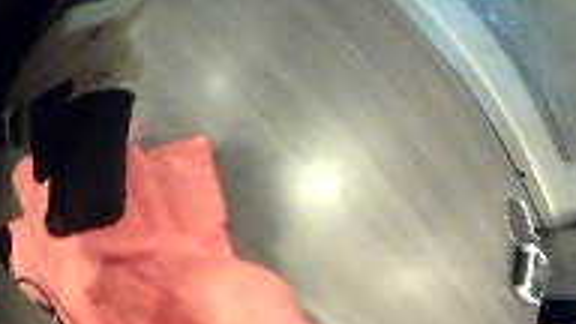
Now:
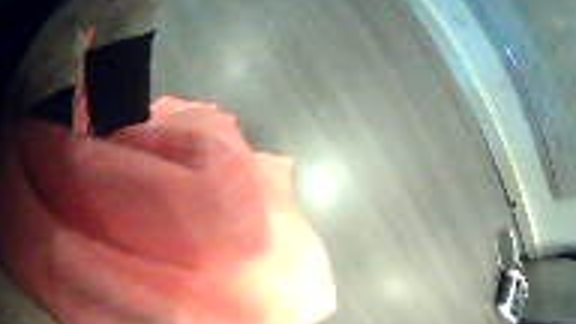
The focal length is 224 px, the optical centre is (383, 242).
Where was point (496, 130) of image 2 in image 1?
[493, 99]
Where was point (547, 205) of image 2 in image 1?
[558, 170]
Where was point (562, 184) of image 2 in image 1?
[571, 147]
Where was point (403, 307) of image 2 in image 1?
[390, 307]
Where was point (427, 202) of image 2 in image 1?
[409, 177]
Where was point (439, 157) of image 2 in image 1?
[420, 124]
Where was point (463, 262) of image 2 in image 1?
[466, 243]
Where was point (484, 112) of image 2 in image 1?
[477, 82]
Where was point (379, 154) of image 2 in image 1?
[337, 128]
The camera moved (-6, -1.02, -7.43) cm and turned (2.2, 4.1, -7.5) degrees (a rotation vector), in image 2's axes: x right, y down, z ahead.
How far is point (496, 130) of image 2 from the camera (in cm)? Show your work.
In image 1: (493, 99)
Lens distortion: too large to triangulate
Depth ≈ 154.9 cm
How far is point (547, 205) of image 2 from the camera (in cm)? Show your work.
In image 1: (558, 170)
Lens distortion: too large to triangulate
Depth ≈ 168.1 cm
